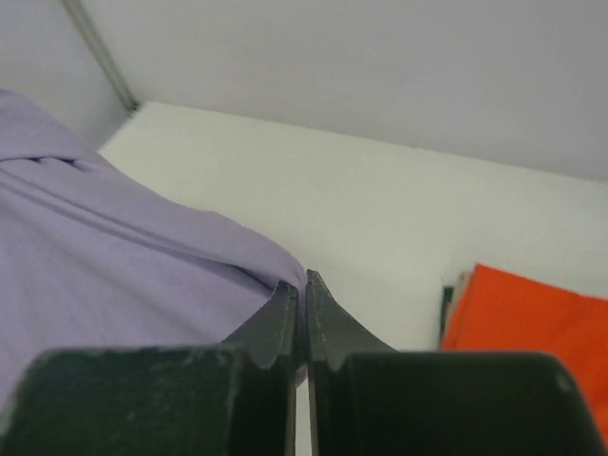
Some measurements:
**Question:** closer one? point (579, 301) / point (367, 229)
Format: JSON
**Answer:** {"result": "point (579, 301)"}

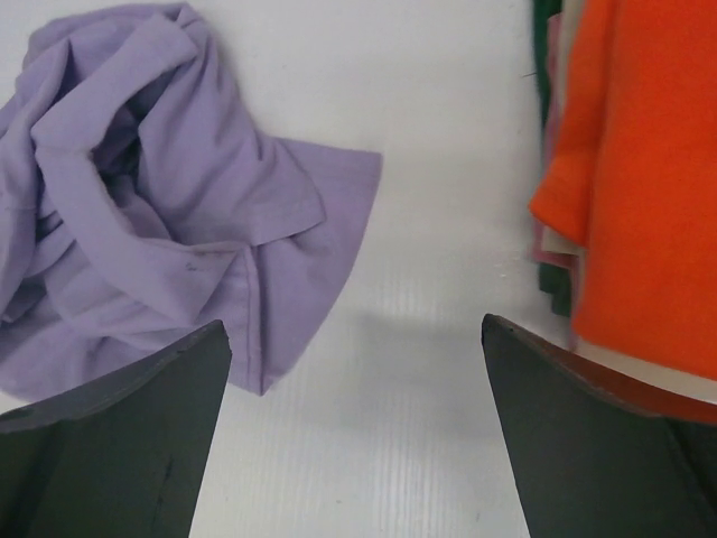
**Question:** closer one? point (564, 246) / point (288, 428)
Format: JSON
**Answer:** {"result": "point (564, 246)"}

